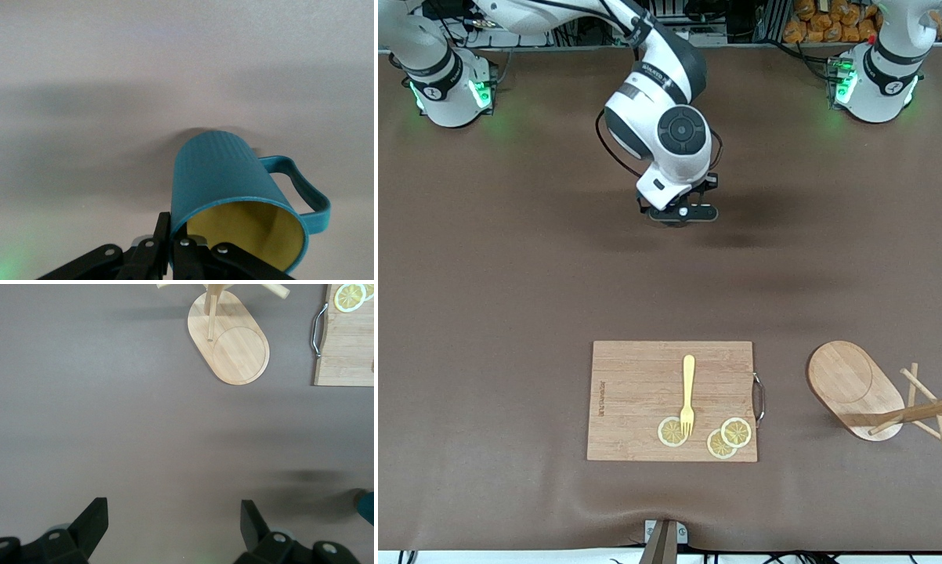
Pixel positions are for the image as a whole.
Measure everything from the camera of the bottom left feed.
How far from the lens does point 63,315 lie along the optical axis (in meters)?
0.506

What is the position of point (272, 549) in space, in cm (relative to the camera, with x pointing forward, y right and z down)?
(9.7, 3.6, 5.3)

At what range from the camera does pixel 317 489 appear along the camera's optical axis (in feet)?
1.954

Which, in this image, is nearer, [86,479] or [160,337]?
[160,337]

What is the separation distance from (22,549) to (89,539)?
32 mm

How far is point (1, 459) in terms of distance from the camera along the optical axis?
585 millimetres

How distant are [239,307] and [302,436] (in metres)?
0.344

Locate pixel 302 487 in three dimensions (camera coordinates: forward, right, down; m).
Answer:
(0.595, 0.302, 0.161)

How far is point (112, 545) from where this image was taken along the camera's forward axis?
64.2 cm

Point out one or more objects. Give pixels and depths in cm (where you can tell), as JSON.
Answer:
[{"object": "board", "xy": [348, 348], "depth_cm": 50.0}, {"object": "cup", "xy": [367, 507]}, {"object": "rack", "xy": [233, 348], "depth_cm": 51.2}]

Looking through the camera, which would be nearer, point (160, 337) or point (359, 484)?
point (160, 337)

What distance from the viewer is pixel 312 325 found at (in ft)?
1.659

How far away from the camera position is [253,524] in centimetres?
12.0

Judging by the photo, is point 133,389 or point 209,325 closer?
point 209,325

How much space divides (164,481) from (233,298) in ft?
1.526

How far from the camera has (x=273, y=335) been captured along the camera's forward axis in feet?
1.679

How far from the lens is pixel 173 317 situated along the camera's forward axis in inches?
19.90

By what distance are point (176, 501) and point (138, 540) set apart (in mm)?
163
